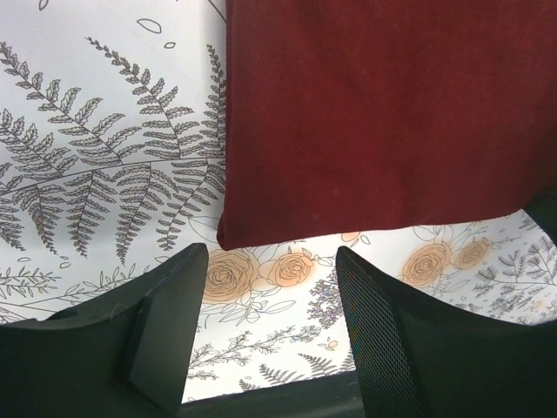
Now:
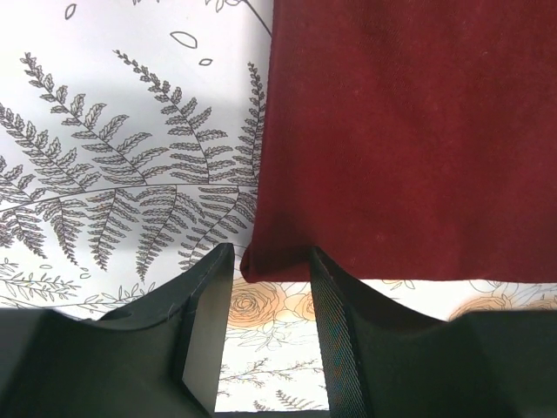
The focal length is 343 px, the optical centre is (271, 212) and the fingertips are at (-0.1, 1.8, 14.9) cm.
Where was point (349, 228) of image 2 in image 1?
[309, 186]
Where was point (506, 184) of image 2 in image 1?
[428, 136]
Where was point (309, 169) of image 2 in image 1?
[268, 135]
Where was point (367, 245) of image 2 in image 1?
[326, 200]
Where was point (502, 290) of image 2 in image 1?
[441, 237]
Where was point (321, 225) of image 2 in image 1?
[283, 187]
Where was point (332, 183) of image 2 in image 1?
[288, 146]
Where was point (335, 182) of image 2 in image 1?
[291, 145]
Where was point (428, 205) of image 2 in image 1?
[371, 158]
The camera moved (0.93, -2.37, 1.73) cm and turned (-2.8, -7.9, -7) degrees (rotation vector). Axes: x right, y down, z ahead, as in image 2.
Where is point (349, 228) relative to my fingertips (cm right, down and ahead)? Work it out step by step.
In image 1: (309, 186)
Lens distortion: small
Corrected for the turn = (309, 186) rotated by (2.8, 7.9, 7) degrees = (362, 176)
Shift in y = 176 - 228 = -52 px
Pixels from centre = 176 - 212 = -36 px
Depth = (focal length · move down - pixels from centre · move ahead) / shift = (343 · (-2.37) - (-36) · 1.73) / (-52) = (-812.91 - (-62.28)) / (-52) = -750.63 / (-52) = 14.4 cm
Right of the camera = (x - centre x) · depth / focal length = (349 - 271) · 14.4 / 343 = 3.3 cm
Down from the camera = (y - centre y) · depth / focal length = (228 - 212) · 14.4 / 343 = 0.7 cm
Offset = (right, down, depth) - fingertips = (3.3, 0.7, 14.4) - (-0.1, 1.8, 14.9) = (3.4, -1.1, -0.5) cm
Between the fingers? maybe
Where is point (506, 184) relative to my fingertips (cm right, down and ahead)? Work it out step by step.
In image 1: (428, 136)
Lens distortion: small
Corrected for the turn = (428, 136) rotated by (2.8, 7.9, 7) degrees = (502, 136)
Shift in y = 136 - 184 = -48 px
Pixels from centre = 136 - 212 = -76 px
Depth = (focal length · move down - pixels from centre · move ahead) / shift = (343 · (-2.37) - (-76) · 1.73) / (-48) = (-812.91 - (-131.48)) / (-48) = -681.43 / (-48) = 14.2 cm
Right of the camera ≈ 9.9 cm
Down from the camera ≈ -1.2 cm
Offset = (right, down, depth) - fingertips = (9.9, -1.2, 14.2) - (-0.1, 1.8, 14.9) = (10.0, -3.0, -0.7) cm
Between the fingers? no
